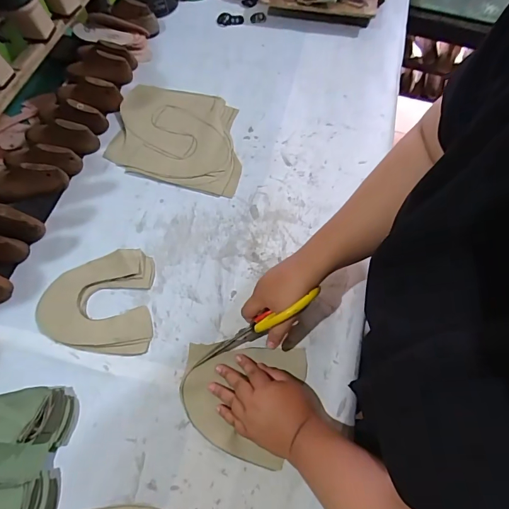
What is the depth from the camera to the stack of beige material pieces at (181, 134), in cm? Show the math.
Edge pixels: (108, 145), (239, 182)
Physical span across the view ≈ 26.2 cm
Apparent span = √((239 − 108)² + (182 − 145)²) = 136 px
Focal length ≈ 380 px
Distance from the camera = focal length × physical span / apparent span = 380 × 26.2 / 136 = 73.2 cm
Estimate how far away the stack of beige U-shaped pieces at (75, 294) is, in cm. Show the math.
Edge pixels: (35, 313), (150, 313)
Physical span across the view ≈ 18.0 cm
Apparent span = 150 − 35 = 115 px
Distance from the camera = focal length × physical span / apparent span = 380 × 18.0 / 115 = 59.5 cm
